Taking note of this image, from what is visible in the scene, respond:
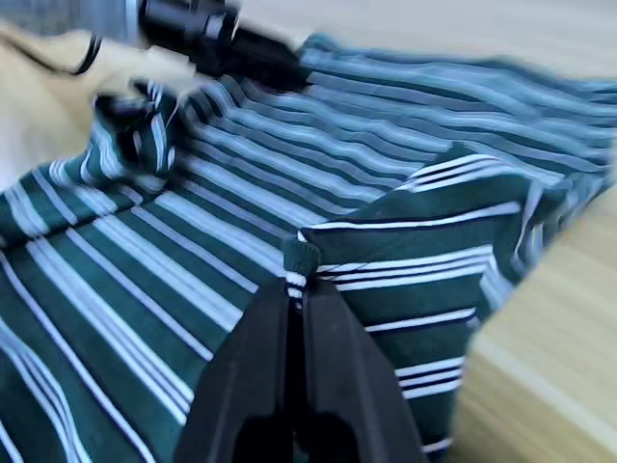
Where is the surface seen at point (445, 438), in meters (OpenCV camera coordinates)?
(0.056, 0.076, 0.116)

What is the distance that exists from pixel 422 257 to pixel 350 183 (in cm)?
6.5

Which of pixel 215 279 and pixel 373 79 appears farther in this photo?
pixel 373 79

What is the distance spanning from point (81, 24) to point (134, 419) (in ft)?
0.964

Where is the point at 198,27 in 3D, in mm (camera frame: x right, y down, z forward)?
(-85, -175, 233)

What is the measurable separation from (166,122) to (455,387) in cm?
24.2

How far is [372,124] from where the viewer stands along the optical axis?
0.209 meters

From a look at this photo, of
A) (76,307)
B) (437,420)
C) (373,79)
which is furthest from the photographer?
(373,79)

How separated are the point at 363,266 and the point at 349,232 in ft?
0.057

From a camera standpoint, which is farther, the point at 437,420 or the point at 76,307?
the point at 76,307

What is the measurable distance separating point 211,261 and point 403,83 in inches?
8.41

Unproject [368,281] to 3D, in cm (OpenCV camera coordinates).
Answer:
(2.8, 1.5, 12.8)

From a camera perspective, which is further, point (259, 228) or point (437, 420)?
point (259, 228)

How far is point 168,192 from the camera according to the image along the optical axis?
0.209m

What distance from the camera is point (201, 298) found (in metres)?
0.143

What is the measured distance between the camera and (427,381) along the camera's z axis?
0.112m

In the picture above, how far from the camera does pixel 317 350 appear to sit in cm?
6.6

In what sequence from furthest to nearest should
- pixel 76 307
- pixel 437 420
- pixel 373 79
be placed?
1. pixel 373 79
2. pixel 76 307
3. pixel 437 420

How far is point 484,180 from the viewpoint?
5.57 inches

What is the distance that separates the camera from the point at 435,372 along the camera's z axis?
11.4cm

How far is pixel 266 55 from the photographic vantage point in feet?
0.832

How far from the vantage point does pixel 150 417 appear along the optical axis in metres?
0.115

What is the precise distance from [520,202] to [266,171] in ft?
0.495
